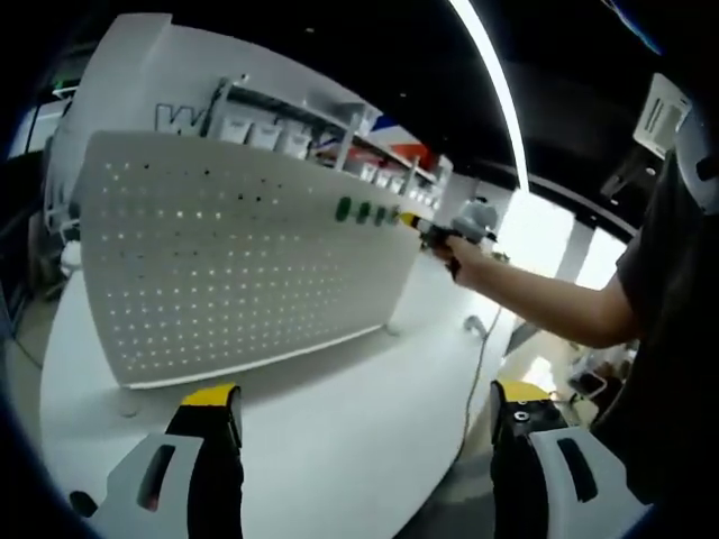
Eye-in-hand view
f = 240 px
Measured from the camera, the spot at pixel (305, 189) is 322 mm away.
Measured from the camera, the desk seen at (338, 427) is 339 mm away.
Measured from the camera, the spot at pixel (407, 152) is 4027 mm away.
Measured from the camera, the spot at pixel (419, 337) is 714 mm away.
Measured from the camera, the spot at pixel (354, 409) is 387 mm away.
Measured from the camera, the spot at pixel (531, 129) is 2237 mm away.
